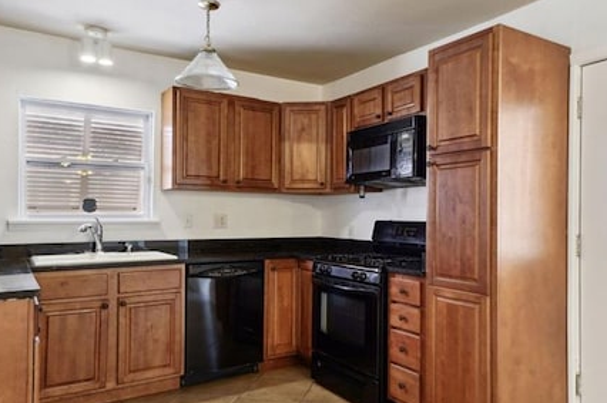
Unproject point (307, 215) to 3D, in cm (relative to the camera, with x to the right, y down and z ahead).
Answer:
(4, 14, 460)

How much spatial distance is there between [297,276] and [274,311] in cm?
33

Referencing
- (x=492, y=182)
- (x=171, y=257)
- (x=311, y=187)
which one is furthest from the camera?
(x=311, y=187)

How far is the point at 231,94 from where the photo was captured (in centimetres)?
398

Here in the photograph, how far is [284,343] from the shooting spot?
3.78 meters

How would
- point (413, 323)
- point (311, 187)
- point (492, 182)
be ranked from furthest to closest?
point (311, 187) > point (413, 323) > point (492, 182)

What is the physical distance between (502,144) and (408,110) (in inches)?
41.1

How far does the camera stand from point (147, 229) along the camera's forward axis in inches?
150

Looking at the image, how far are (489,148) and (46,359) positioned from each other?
112 inches

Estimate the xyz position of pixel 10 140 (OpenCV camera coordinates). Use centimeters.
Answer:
(-202, -42, 336)

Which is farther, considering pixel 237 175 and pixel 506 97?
pixel 237 175

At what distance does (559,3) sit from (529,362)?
6.53ft

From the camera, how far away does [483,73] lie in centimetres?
234

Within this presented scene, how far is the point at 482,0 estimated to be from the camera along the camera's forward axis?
278cm

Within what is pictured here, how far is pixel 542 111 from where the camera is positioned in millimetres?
2452

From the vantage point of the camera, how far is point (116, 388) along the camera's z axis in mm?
3130

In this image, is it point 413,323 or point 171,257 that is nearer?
point 413,323

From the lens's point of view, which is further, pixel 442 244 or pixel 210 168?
pixel 210 168

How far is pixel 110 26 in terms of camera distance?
10.8 feet

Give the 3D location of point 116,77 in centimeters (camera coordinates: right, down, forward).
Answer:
(-144, -96, 372)

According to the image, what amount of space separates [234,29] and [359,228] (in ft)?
6.29

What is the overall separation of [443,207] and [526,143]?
1.74 feet

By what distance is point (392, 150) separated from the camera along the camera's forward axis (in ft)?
10.7
